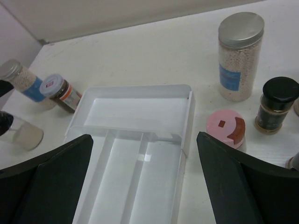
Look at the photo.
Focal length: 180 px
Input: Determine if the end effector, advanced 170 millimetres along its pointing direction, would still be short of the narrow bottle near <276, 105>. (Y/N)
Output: N.
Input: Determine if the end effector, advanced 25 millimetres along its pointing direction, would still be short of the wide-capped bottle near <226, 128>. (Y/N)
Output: Y.
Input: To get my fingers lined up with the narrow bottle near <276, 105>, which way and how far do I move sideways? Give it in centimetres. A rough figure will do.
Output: 17 to the right
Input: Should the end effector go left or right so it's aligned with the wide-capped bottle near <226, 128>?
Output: right
